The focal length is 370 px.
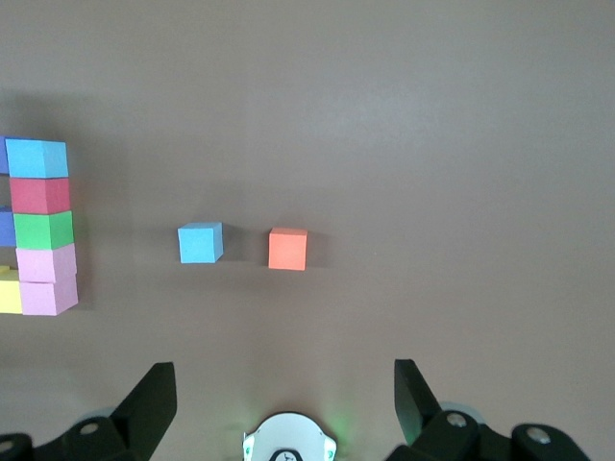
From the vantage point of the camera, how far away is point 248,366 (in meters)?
0.729

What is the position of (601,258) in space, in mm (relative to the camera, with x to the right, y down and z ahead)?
(534, 49, 675)

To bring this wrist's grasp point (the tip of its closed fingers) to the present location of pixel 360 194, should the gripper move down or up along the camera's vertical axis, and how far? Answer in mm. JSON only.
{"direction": "up", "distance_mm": 126}

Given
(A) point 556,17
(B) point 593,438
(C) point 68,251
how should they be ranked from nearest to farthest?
(A) point 556,17
(C) point 68,251
(B) point 593,438

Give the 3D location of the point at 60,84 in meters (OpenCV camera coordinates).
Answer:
(-0.428, -0.254, 0.631)

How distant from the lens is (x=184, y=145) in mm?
649

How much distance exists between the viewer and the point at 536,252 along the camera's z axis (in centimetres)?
67.5

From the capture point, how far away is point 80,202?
67.1 cm

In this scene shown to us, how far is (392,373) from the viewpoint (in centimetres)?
72.7

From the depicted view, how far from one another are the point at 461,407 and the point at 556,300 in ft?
0.916

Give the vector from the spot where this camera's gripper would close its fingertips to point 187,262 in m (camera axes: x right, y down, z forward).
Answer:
(-0.194, -0.008, 0.459)

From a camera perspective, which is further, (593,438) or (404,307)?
(593,438)

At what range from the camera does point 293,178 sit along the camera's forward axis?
2.155ft

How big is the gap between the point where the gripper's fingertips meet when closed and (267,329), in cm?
56.9

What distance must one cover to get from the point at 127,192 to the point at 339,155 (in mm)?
386

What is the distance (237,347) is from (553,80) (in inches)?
28.95

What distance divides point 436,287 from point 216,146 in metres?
0.474

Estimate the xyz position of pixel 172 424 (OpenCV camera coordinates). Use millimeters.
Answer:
(-283, 397, 758)

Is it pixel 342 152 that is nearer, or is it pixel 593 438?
pixel 342 152

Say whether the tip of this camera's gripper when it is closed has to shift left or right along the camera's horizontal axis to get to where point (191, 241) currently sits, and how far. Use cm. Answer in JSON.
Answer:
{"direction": "left", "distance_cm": 18.5}

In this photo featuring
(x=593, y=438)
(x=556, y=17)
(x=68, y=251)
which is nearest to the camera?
(x=556, y=17)

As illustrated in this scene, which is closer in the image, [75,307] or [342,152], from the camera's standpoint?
[342,152]

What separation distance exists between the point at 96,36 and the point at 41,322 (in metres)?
0.541

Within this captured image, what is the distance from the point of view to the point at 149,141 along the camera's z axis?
64.8cm

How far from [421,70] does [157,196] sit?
0.507m

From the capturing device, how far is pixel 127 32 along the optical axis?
2.014 feet

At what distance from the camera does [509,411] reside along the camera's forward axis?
73.9 centimetres
